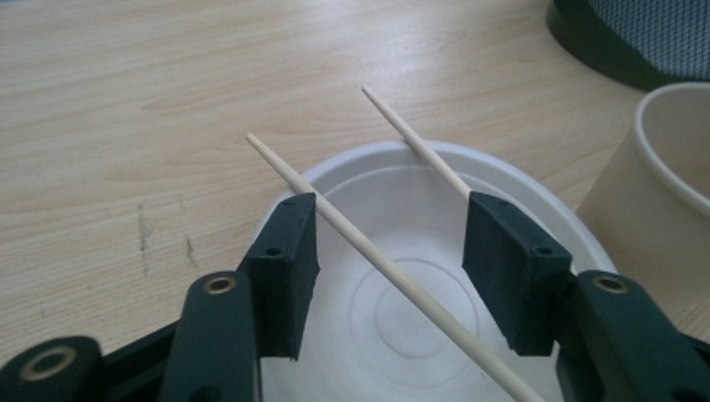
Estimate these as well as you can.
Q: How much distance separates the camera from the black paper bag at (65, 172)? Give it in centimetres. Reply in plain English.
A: I can't tell, because I don't see any black paper bag.
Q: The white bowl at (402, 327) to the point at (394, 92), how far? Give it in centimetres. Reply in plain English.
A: The point at (394, 92) lies at a distance from the white bowl at (402, 327) of about 16.3cm.
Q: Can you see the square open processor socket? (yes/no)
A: No.
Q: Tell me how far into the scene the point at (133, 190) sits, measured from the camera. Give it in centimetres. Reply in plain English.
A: Looking through the camera, the point at (133, 190) is about 19.8cm away.
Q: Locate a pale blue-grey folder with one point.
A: I don't see a pale blue-grey folder.
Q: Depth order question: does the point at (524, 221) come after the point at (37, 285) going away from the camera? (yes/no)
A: No.
